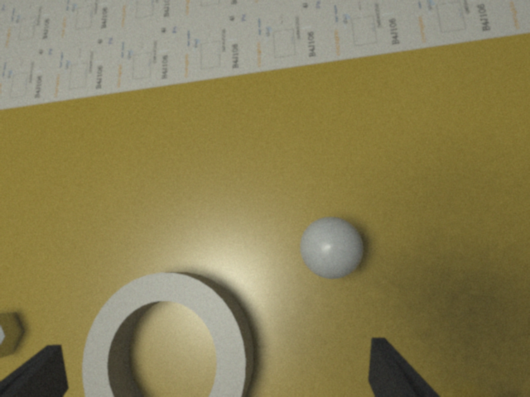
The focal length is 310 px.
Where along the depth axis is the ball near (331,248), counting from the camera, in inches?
I'd say 7.3 inches.

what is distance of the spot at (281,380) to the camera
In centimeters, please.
About 21.1 centimeters.

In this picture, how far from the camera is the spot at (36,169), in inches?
11.1 inches.

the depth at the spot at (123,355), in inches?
8.9 inches from the camera.

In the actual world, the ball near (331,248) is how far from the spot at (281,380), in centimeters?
About 10.0 centimeters, straight-line.

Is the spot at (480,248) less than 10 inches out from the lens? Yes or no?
Yes

